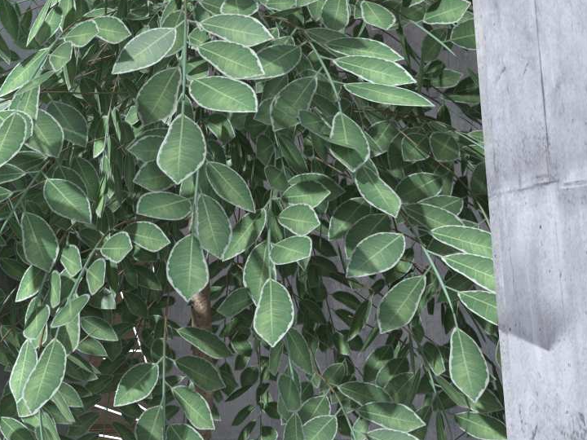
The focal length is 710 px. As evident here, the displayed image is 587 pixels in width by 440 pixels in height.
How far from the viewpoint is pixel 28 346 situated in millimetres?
658

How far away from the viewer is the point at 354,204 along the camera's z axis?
0.74m

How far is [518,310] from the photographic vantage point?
23.0 inches

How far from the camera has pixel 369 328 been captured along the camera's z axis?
407 cm

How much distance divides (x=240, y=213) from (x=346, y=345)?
133 inches

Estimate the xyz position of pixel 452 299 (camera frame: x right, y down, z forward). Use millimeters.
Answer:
(165, 83, 749)

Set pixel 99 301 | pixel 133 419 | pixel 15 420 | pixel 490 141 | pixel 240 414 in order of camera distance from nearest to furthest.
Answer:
pixel 490 141 < pixel 15 420 < pixel 99 301 < pixel 133 419 < pixel 240 414

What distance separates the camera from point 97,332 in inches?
39.6

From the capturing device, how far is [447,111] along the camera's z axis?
0.98 meters

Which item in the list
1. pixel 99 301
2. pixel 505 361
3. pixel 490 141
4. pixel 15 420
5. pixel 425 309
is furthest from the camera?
pixel 425 309

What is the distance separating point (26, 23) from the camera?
3.41 feet

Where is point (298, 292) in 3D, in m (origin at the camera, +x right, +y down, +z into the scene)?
(0.01, 0.13, 1.30)

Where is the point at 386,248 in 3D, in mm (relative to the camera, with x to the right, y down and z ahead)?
(86, 27, 669)

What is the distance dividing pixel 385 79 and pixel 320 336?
0.64 meters

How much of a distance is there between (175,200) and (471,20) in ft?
1.12

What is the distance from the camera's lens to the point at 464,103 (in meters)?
1.12

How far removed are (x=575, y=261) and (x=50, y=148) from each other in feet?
1.67

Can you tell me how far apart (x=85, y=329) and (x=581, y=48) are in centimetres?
71

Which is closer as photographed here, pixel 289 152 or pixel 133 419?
pixel 289 152

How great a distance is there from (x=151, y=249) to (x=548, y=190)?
351 millimetres

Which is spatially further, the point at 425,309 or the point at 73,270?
the point at 425,309

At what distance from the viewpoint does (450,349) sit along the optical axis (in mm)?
602

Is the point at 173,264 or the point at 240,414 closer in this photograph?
the point at 173,264
